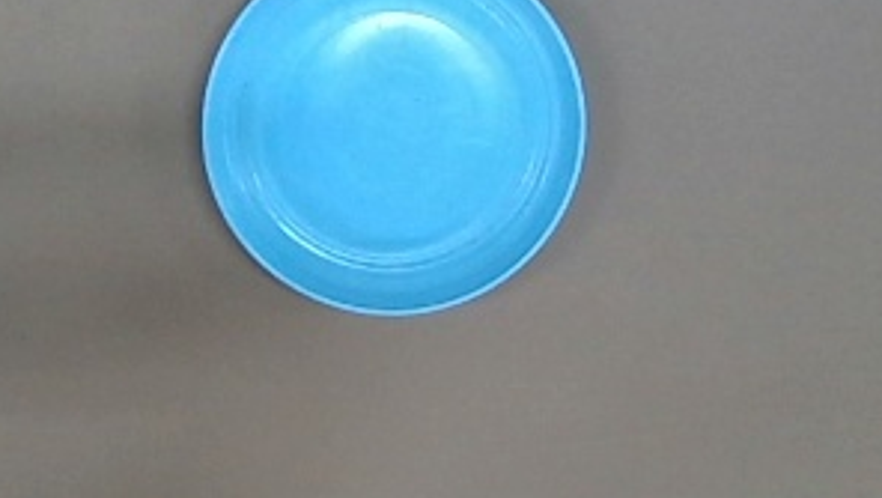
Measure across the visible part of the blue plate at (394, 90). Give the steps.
Real size ~ 19.7 cm
Edge pixels: (204, 126), (585, 126)
Apparent size = 585 - 204 = 381 px
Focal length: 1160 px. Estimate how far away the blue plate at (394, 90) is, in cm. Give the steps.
Distance from the camera = focal length * real size / apparent size = 1160 * 19.7 / 381 = 60.0 cm
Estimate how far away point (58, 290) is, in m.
0.639
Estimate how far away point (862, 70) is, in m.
0.607
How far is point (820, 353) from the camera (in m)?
0.640
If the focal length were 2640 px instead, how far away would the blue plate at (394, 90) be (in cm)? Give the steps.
Distance from the camera = focal length * real size / apparent size = 2640 * 19.7 / 381 = 136.5 cm
